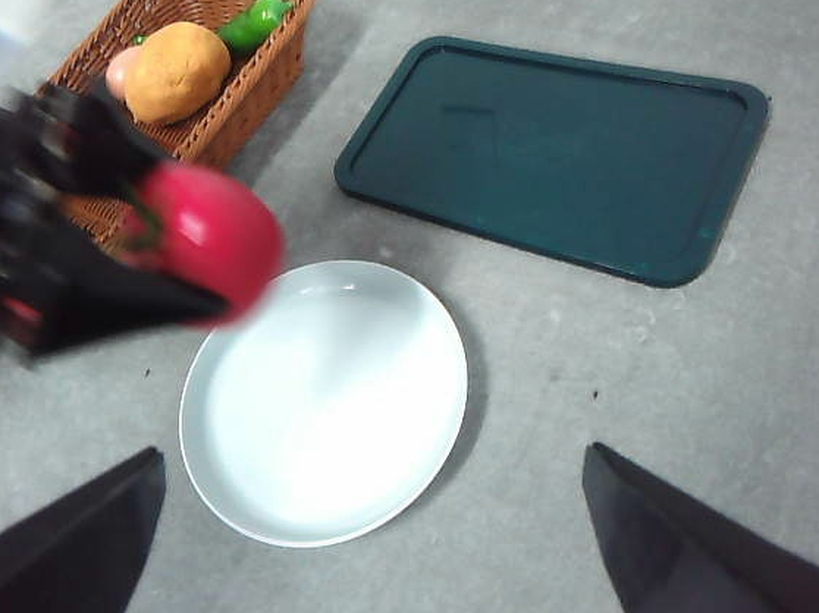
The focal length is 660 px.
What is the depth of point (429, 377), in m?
0.401
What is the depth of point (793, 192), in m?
0.401
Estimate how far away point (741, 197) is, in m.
0.409
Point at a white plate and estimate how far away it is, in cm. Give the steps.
Position in the image: (322, 408)
Opposite edges: (207, 503), (444, 308)
Size in the image = √((444 - 207)² + (503 - 308)²) = 307 px
Real size ≈ 18.4 cm
Depth = focal length · real size / size in the image = 660 · 18.4 / 307 = 39.6 cm
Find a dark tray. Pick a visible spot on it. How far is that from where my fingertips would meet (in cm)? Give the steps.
Where the fingertips would meet: pixel (379, 466), depth ≈ 12.3 cm
Dark tray: pixel (602, 166), depth ≈ 44.3 cm
Forward = object depth - fingertip depth = 44.3 - 12.3 = 32.0 cm
Right of the fingertips ≈ 15.1 cm
Down from the fingertips ≈ -12.4 cm
Distance = √(forward² + right² + down²) = √(32.0² + 15.1² + (-12.4)²) = 37.5 cm
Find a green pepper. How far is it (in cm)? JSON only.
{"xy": [247, 31], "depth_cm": 53.6}
